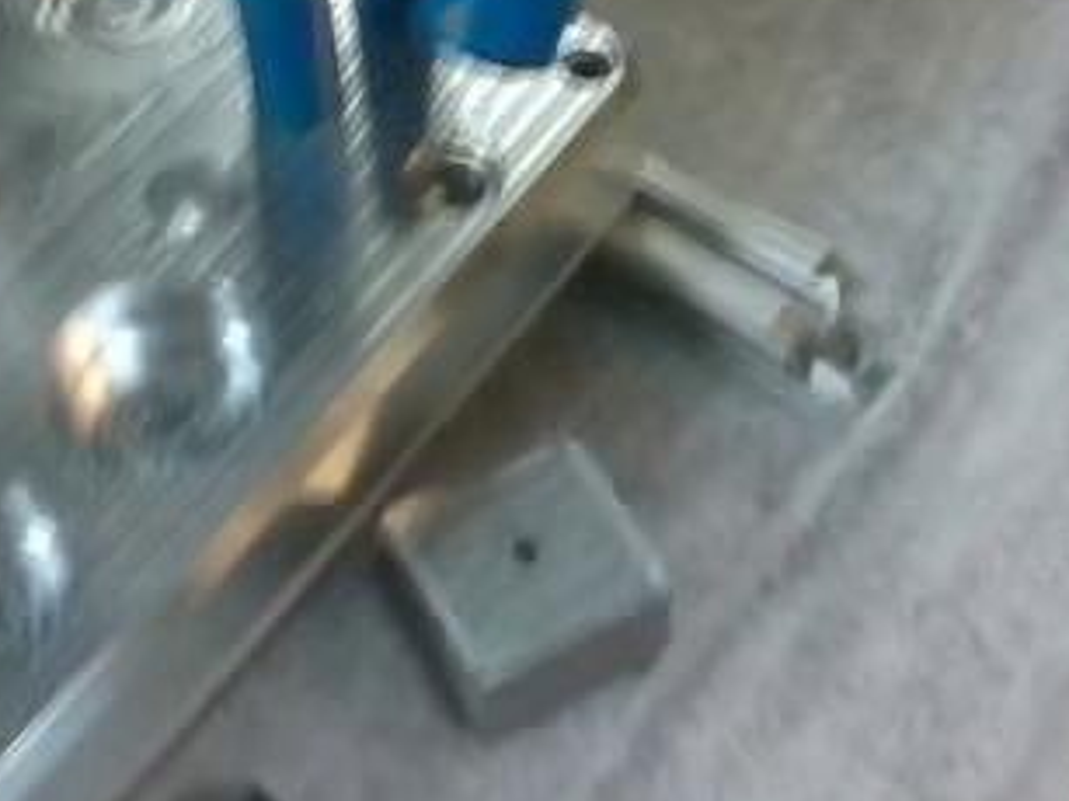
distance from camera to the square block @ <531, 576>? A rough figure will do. 38 cm
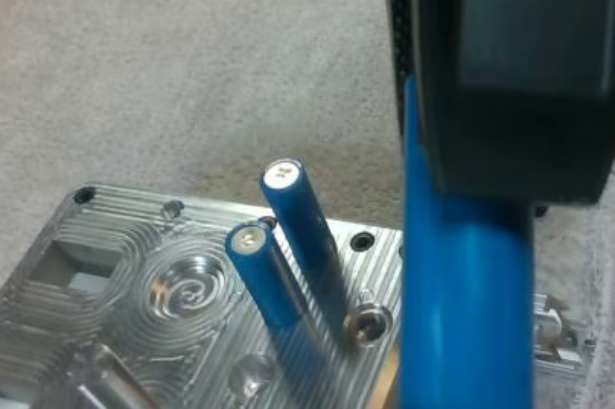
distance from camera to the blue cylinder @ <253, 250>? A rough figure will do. 33 cm
